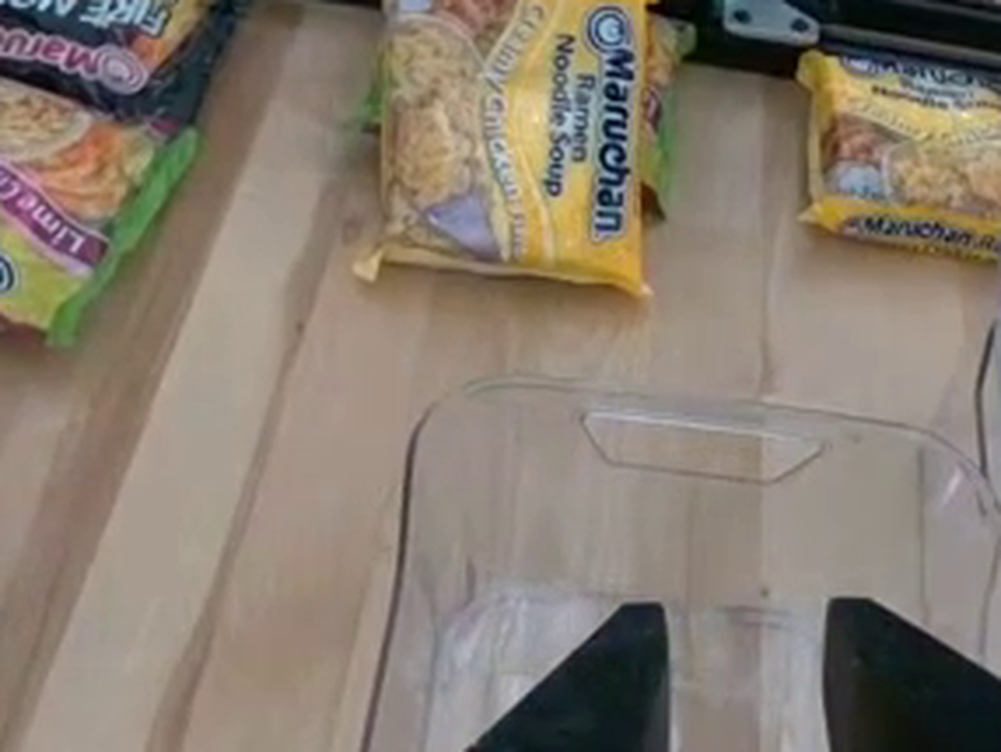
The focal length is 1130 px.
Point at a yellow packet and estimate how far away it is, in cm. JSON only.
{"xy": [512, 36], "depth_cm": 46.5}
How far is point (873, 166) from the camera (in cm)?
50.3
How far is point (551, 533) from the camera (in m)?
0.415
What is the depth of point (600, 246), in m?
0.465
